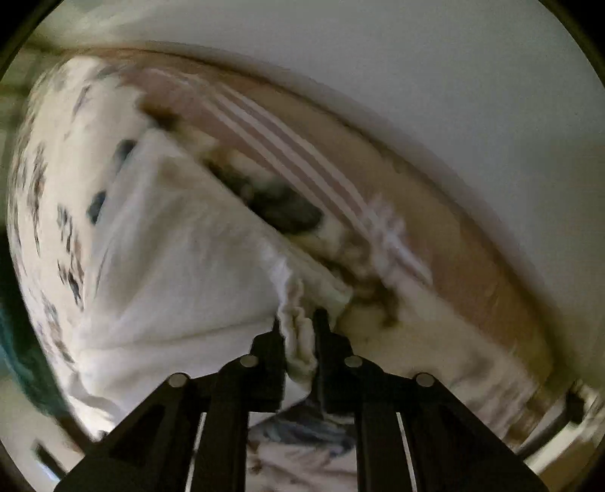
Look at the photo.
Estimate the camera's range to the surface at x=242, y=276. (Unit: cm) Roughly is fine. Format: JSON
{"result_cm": 11}
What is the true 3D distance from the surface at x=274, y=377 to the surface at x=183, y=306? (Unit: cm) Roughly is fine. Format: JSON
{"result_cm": 7}
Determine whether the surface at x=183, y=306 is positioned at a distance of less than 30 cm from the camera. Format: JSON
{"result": true}
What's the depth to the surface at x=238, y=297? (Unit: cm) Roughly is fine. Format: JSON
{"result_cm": 11}
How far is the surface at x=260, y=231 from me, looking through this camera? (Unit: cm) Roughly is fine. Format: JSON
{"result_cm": 11}
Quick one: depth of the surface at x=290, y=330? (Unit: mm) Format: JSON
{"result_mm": 96}
